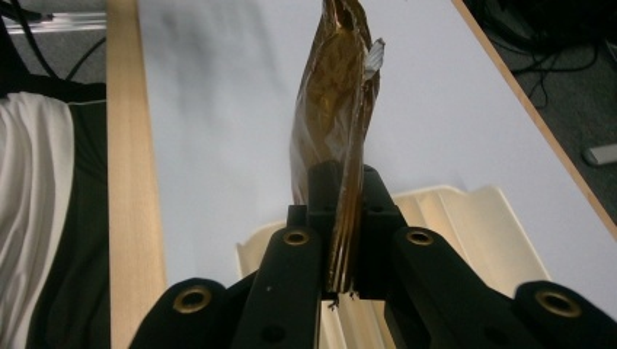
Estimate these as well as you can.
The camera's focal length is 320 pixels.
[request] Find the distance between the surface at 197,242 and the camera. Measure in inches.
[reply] The depth is 12.6in.
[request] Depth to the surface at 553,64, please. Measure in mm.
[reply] I'd estimate 1412mm.
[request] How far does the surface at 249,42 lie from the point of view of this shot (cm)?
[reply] About 44.3cm.
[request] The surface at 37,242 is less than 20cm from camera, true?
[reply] Nope.
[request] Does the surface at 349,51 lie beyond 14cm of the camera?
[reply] Nope.
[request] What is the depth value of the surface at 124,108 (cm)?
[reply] The surface at 124,108 sits about 39.7cm away.
